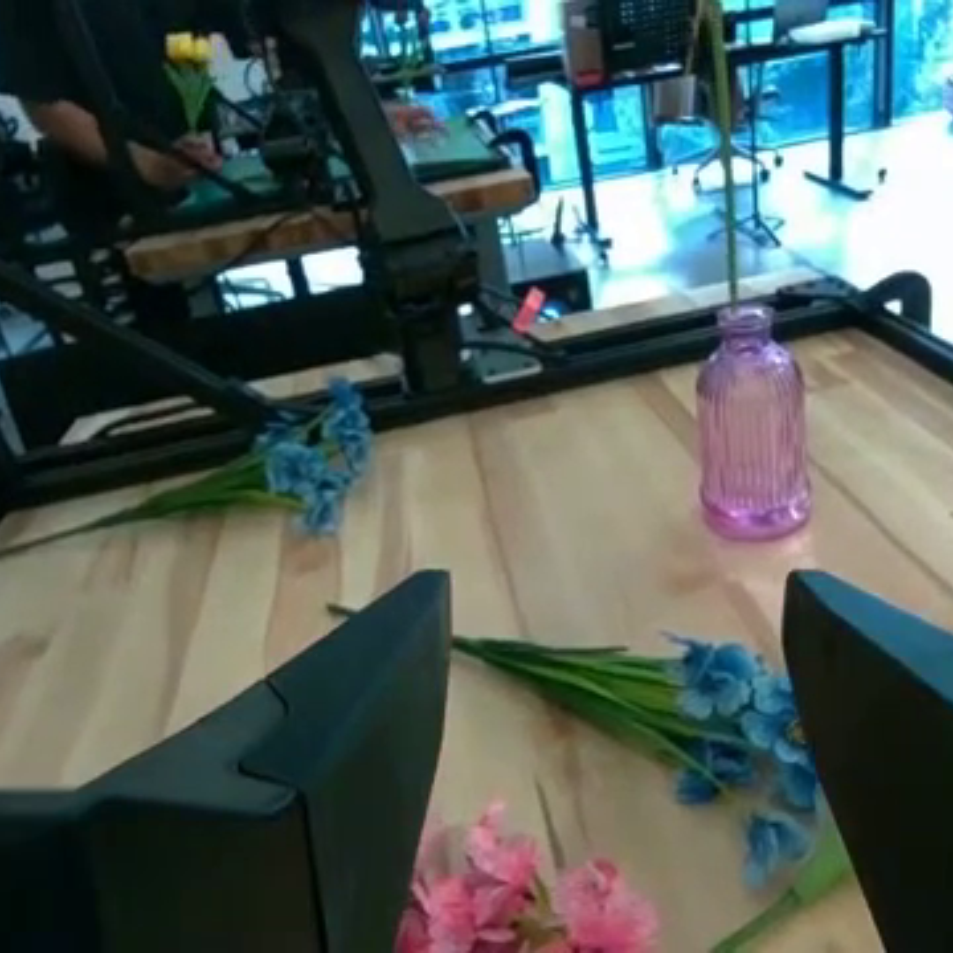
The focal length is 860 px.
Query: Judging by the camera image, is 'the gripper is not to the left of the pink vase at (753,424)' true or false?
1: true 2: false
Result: 2
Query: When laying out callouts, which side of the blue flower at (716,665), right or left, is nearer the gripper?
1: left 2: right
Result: 1
